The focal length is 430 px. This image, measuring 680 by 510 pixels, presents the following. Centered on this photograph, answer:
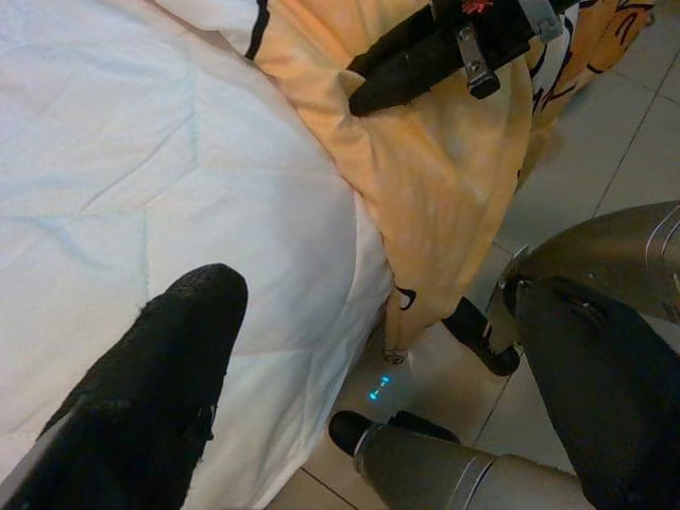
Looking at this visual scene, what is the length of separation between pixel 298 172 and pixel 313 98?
4.3 centimetres

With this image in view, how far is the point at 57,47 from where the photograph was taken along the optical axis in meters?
0.258

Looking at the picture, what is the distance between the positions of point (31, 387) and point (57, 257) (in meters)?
0.064

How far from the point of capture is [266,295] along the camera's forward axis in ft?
0.779

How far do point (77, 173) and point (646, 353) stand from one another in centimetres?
26.2

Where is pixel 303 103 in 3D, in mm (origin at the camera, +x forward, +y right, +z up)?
(251, -23, 88)

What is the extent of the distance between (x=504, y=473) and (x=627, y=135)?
0.928 metres

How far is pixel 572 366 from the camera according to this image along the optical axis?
80 millimetres

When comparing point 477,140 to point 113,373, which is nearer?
point 113,373

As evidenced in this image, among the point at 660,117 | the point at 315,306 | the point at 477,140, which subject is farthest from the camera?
the point at 660,117

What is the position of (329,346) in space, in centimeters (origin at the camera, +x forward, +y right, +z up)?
(26.5, -0.8, -5.5)

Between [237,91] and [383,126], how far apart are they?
0.088 m

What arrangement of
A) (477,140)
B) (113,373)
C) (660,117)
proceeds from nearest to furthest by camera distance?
(113,373) → (477,140) → (660,117)

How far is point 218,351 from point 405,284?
236 millimetres

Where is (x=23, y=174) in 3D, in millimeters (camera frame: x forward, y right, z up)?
(235, -172, 44)

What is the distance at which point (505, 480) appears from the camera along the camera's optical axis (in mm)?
273

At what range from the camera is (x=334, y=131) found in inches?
9.92

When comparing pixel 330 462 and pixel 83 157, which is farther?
pixel 330 462

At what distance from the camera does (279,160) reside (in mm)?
247

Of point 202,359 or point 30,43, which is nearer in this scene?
point 202,359

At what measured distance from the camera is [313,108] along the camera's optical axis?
0.823 ft

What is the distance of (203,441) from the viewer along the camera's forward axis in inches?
3.02

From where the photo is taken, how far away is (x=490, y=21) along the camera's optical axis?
0.656 feet
